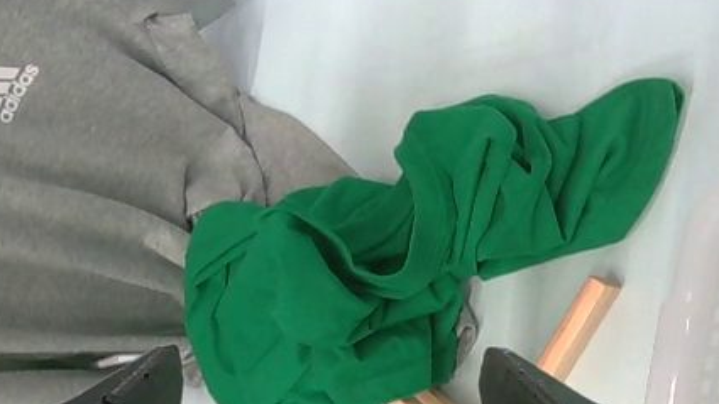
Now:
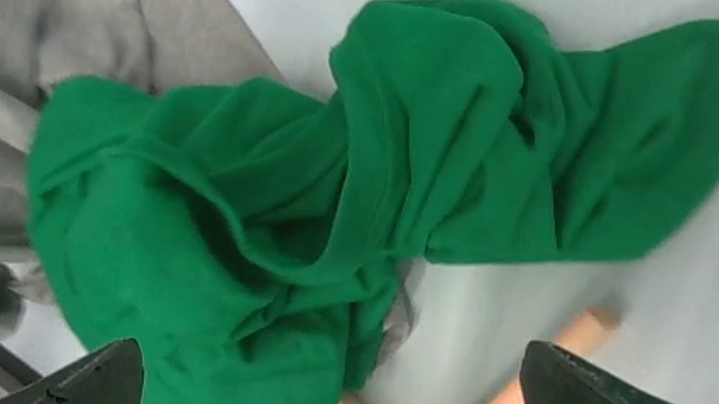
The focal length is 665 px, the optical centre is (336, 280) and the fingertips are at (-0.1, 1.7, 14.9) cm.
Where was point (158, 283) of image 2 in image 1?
[297, 295]
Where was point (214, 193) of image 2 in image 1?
[332, 234]
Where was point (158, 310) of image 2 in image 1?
[295, 319]
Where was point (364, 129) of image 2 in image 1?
[423, 190]
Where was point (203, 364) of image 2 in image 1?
[328, 368]
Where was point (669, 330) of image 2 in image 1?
[654, 285]
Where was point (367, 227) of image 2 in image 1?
[433, 249]
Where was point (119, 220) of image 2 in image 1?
[273, 252]
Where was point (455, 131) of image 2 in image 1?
[479, 173]
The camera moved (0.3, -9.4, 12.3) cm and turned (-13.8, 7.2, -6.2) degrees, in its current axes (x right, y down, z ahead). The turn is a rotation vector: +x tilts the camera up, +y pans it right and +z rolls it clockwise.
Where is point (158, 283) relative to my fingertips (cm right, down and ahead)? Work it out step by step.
Match in image 1: (297, 295)
Lens distortion: small
Without the rotation = (297, 295) rotated by (13.8, -7.2, 6.2) degrees = (217, 122)
Disparity in y = 122 - 283 = -161 px
Pixels from centre = 122 - 280 = -158 px
Depth = (focal length * move down - pixels from centre * move ahead) / disparity = (665 * (-9.4) - (-158) * 12.3) / (-161) = (-6251 - (-1943.4)) / (-161) = -4307.6 / (-161) = 26.8 cm
Right of the camera = (x - centre x) * depth / focal length = (158 - 336) * 26.8 / 665 = -7.2 cm
Down from the camera = (y - centre y) * depth / focal length = (283 - 280) * 26.8 / 665 = 0.1 cm
From the fingertips = (right, down, depth) - fingertips = (-7.2, 0.1, 26.8) - (-0.1, 1.7, 14.9) = (-7.1, -1.6, 11.9) cm
Between the fingers? no
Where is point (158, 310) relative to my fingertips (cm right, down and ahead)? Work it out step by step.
Match in image 1: (295, 319)
Lens distortion: small
Without the rotation = (295, 319) rotated by (13.8, -7.2, 6.2) degrees = (213, 147)
Disparity in y = 147 - 310 = -163 px
Pixels from centre = 147 - 280 = -133 px
Depth = (focal length * move down - pixels from centre * move ahead) / disparity = (665 * (-9.4) - (-133) * 12.3) / (-163) = (-6251 - (-1635.9)) / (-163) = -4615.1 / (-163) = 28.3 cm
Right of the camera = (x - centre x) * depth / focal length = (158 - 336) * 28.3 / 665 = -7.6 cm
Down from the camera = (y - centre y) * depth / focal length = (310 - 280) * 28.3 / 665 = 1.3 cm
From the fingertips = (right, down, depth) - fingertips = (-7.6, 1.3, 28.3) - (-0.1, 1.7, 14.9) = (-7.5, -0.4, 13.4) cm
Between the fingers? no
